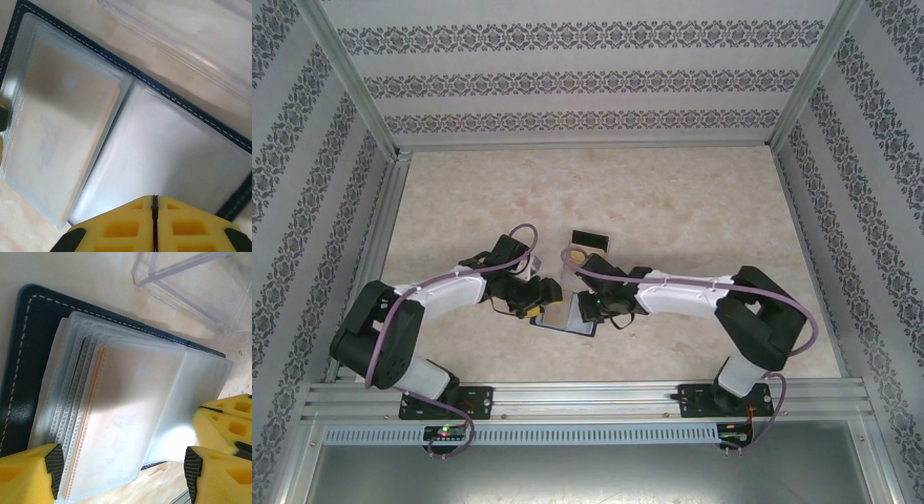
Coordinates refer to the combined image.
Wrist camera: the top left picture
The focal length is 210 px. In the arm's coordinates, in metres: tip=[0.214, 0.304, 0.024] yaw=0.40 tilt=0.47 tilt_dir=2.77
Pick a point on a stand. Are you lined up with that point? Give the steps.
Stand: at (223, 47)
Spot straight below the gripper: (166, 191)
Error right in the image ≈ 0.026 m
Error up in the image ≈ 0.070 m
Image right, in the arm's axes = (cos(yaw), sin(yaw)) = (cos(0.40), sin(0.40)) = (0.921, 0.389)
Image up, in the arm's axes = (-sin(yaw), cos(yaw)) = (-0.389, 0.921)
Move = error right · image right + error up · image up = 0.026 · (0.921, 0.389) + 0.070 · (-0.389, 0.921) = (-0.003, 0.075) m
New position = tip + move = (0.214, 0.304) + (-0.003, 0.075) = (0.211, 0.379) m
Distance to move = √((-0.003)² + 0.075²) = 0.075 m
Lined up (within 0.02 m)? 0.075 ≥ 0.02, so no
